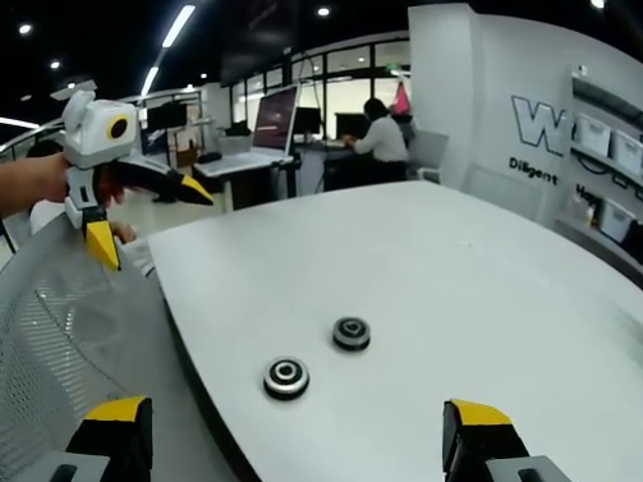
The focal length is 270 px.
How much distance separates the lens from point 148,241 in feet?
1.685

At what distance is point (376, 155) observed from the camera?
7.191 feet

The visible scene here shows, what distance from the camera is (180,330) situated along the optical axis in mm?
287

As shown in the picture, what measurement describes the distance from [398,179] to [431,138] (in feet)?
1.748

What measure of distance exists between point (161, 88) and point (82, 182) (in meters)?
5.466

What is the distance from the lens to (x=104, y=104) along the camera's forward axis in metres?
0.177

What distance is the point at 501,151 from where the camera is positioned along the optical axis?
1.935 meters

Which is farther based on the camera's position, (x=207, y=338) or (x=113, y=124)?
(x=207, y=338)

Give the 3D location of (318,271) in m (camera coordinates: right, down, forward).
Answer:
(-0.004, 0.049, 0.428)

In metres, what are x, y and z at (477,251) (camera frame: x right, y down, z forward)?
(0.355, 0.015, 0.543)

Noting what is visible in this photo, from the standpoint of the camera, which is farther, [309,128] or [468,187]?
[309,128]

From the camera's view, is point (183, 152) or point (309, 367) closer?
point (309, 367)

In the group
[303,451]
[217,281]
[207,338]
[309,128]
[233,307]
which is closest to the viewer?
[303,451]

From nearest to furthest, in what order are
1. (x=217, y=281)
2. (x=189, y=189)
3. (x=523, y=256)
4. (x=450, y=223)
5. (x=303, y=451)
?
(x=303, y=451), (x=189, y=189), (x=217, y=281), (x=523, y=256), (x=450, y=223)

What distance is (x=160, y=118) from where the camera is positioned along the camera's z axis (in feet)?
9.080

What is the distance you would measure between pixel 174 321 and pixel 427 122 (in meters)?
2.579

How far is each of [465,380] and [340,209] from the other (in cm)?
55.3

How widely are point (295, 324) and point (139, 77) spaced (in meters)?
5.109

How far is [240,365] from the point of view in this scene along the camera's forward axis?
250 mm

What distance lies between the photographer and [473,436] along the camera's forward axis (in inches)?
2.53

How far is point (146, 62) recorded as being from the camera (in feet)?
9.326

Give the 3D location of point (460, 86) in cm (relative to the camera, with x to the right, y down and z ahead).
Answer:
(126.1, -140.7, 190.5)

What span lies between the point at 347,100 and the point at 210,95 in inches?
103.62
